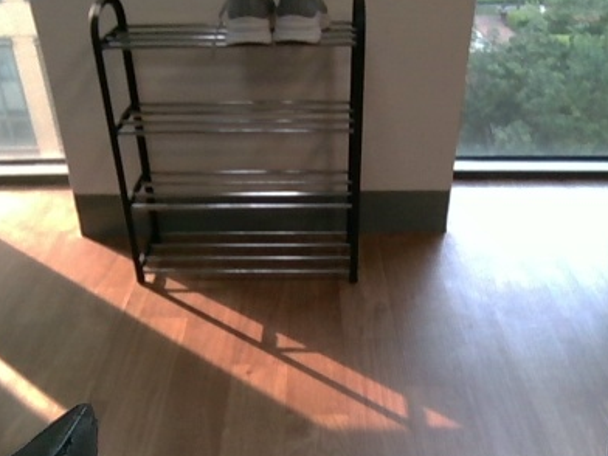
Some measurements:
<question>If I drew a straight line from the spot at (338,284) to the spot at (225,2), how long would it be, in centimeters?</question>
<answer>56.5 centimeters</answer>
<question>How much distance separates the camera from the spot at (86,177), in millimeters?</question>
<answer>1355 millimeters</answer>
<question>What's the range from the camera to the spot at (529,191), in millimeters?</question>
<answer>1682 millimeters</answer>
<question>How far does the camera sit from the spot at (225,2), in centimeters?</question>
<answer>111.7 centimeters</answer>
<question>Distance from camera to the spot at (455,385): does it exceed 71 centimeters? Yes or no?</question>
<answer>yes</answer>
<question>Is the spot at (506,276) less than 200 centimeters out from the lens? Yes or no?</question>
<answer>yes</answer>
